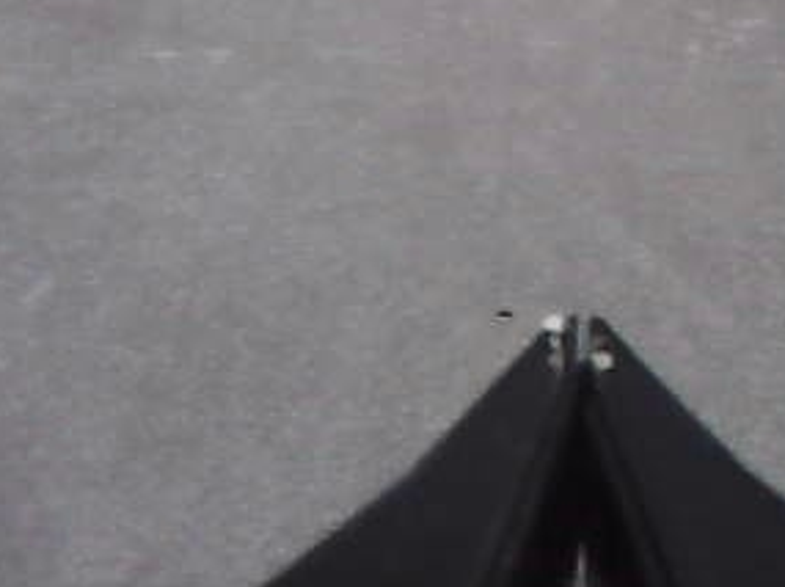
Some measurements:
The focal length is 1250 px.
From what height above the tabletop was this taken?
21.4 cm
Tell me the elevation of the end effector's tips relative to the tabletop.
11.9 cm
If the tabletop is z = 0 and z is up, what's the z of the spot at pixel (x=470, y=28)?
0.0 cm
